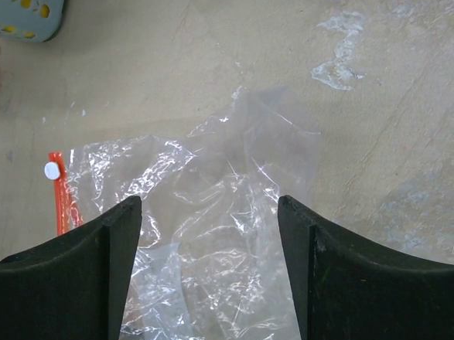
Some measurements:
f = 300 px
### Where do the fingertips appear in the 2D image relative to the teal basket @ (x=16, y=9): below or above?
below

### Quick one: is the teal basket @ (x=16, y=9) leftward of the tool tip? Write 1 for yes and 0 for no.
1

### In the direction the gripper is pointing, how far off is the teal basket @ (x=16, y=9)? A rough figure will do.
24 centimetres

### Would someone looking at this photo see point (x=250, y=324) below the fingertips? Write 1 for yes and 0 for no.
1

